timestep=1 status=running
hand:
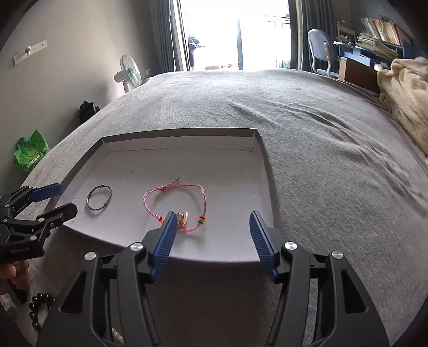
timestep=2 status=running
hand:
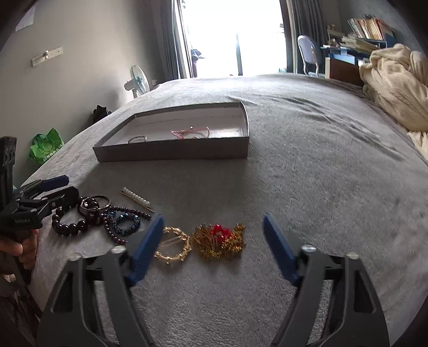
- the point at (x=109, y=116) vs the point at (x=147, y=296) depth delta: 47.0 centimetres
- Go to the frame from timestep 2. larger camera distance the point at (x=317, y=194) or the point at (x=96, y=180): the point at (x=96, y=180)
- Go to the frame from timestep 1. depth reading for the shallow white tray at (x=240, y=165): 22.9 centimetres
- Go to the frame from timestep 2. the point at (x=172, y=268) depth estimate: 12.3 centimetres
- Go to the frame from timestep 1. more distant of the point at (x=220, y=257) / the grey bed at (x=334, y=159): the grey bed at (x=334, y=159)
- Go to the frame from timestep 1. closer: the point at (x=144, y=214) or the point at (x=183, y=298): the point at (x=183, y=298)
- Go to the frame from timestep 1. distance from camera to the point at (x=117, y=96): 150.9 centimetres
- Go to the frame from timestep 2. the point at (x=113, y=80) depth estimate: 143.0 centimetres
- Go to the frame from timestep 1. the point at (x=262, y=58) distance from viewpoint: 194.4 centimetres
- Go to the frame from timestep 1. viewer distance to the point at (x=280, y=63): 182.1 centimetres
